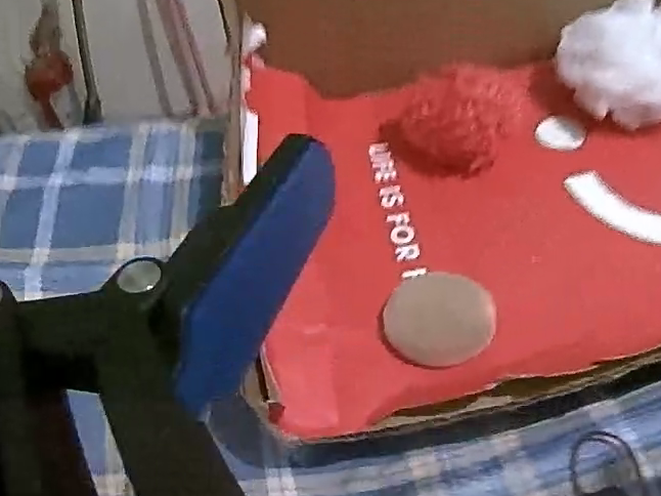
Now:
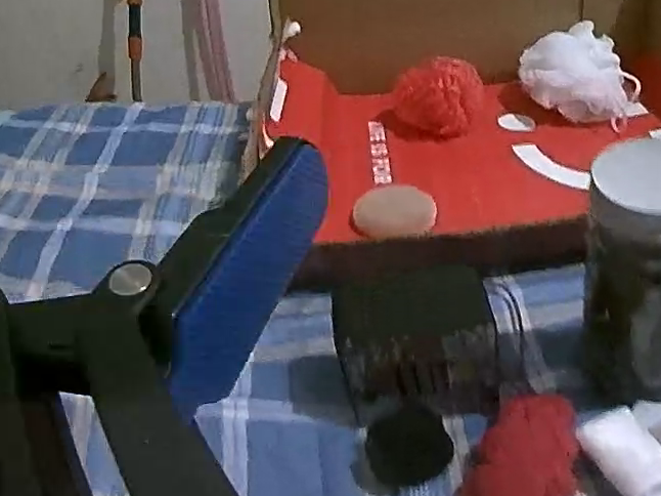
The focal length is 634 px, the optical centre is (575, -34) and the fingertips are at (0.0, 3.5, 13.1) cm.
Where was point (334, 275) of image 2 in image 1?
[382, 437]
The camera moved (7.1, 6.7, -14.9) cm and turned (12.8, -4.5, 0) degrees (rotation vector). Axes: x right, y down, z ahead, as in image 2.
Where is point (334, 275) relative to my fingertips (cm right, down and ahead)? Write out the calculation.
Same point in image 1: (382, 437)
Lens distortion: too large to triangulate
Depth ≈ 30.7 cm
Right of the camera ≈ -13.6 cm
Down from the camera ≈ 17.3 cm
Offset = (right, down, depth) - fingertips = (-13.6, 17.3, 30.7) - (0.0, 3.5, 13.1) = (-13.6, 13.8, 17.6) cm
Between the fingers? no
